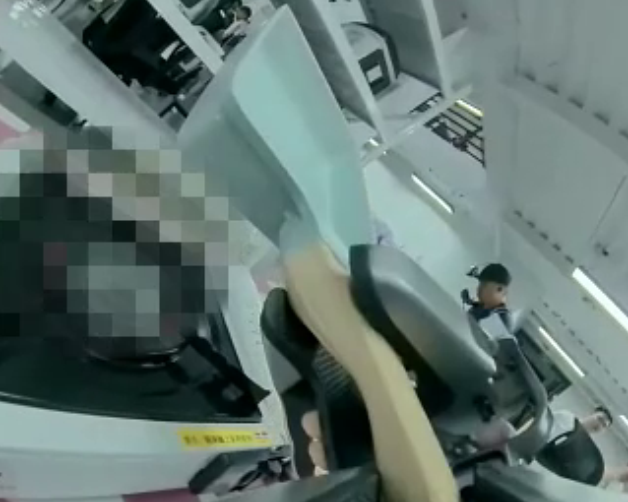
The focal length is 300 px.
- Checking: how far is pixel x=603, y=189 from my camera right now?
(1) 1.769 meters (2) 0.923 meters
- (1)
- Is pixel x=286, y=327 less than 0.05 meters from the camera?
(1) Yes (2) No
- (2)
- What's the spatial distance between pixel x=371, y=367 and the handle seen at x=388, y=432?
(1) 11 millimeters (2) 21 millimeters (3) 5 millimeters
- (2)
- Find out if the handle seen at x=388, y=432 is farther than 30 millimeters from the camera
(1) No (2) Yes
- (2)
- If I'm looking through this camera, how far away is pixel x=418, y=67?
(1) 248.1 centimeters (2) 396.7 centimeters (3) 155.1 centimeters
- (3)
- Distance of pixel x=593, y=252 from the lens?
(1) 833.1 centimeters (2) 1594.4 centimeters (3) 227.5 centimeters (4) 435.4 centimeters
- (3)
